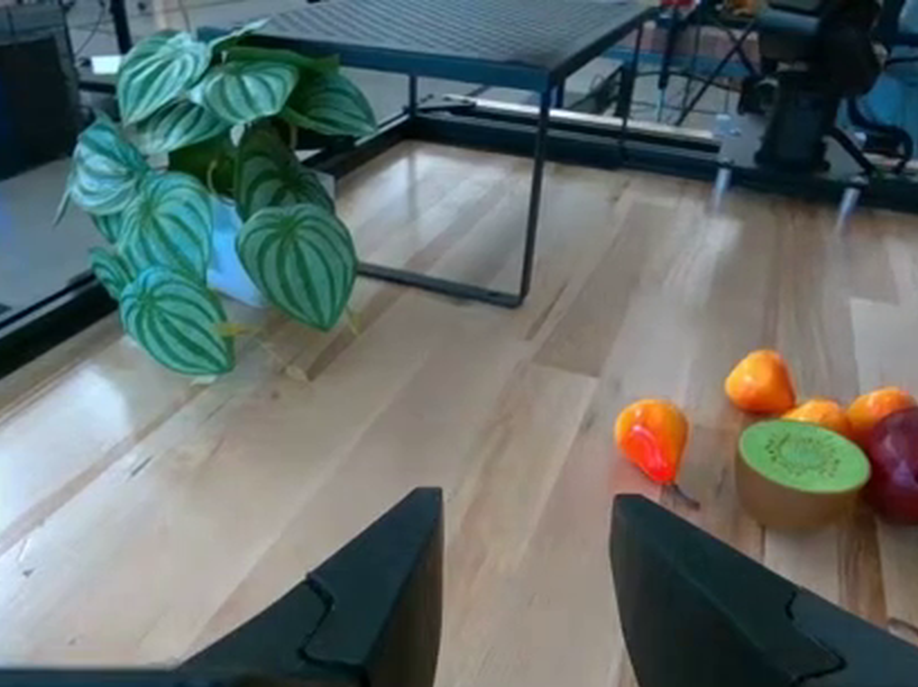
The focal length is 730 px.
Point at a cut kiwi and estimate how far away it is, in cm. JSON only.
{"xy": [802, 468], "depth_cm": 28.4}
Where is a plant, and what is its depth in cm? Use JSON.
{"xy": [218, 97], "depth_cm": 35.6}
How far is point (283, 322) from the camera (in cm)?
42.3
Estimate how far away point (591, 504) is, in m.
0.308
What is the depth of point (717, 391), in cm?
38.5
